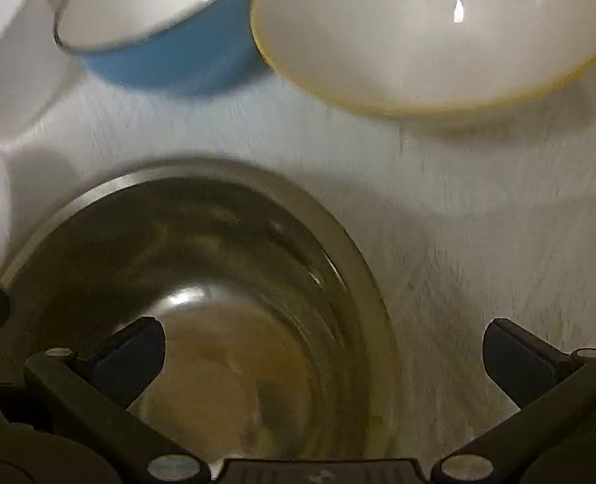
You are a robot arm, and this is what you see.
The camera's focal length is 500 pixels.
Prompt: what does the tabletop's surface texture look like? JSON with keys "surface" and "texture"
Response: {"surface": "tabletop", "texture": "streaky and scuffed, with darker worn-looking marks"}

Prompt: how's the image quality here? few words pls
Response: soft and a bit blurry, dim

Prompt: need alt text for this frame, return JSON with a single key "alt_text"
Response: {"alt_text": "Wrist camera view of an open gripper above a shiny metal bowl, with other bowls nearby on a pale, worn surface"}

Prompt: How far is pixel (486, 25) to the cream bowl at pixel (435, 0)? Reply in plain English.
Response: roughly 30 millimeters

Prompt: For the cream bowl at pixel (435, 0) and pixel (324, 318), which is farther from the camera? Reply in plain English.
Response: The cream bowl at pixel (435, 0) is the farther one.

